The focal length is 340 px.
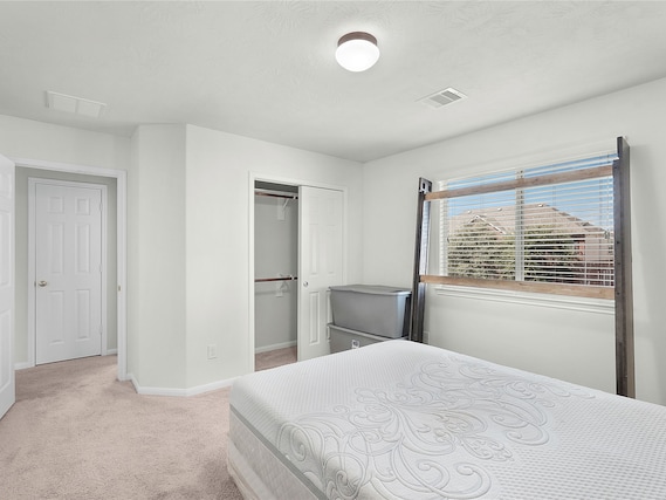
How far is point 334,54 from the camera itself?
6.49 ft

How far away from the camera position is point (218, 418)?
2587 millimetres

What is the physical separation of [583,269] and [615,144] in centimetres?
92

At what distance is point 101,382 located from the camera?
10.8ft

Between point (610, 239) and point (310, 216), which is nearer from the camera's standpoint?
point (610, 239)

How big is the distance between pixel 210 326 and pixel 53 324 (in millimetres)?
2138

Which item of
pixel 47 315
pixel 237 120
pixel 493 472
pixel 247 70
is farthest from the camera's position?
pixel 47 315

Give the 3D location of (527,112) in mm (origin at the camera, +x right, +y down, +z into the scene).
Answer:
(1580, -1115, 2828)

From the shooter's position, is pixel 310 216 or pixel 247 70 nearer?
pixel 247 70

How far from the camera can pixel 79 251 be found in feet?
13.1

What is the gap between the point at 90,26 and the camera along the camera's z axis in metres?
1.72

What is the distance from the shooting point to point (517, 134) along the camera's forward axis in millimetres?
2974

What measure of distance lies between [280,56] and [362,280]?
9.62ft

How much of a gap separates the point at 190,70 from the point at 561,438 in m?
2.64

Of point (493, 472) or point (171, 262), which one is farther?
point (171, 262)

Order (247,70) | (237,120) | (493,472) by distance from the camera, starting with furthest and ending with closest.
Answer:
(237,120) → (247,70) → (493,472)

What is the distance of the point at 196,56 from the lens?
1.99 m

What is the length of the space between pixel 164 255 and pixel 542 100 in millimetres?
3315

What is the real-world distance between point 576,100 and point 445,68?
3.94 feet

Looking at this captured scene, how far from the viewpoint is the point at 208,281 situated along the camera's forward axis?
125 inches

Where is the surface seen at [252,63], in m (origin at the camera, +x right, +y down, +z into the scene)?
(-0.49, -1.12, 2.07)

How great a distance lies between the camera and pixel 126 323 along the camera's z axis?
336cm

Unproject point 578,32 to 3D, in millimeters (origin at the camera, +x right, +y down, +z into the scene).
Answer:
(1267, -1124, 1796)
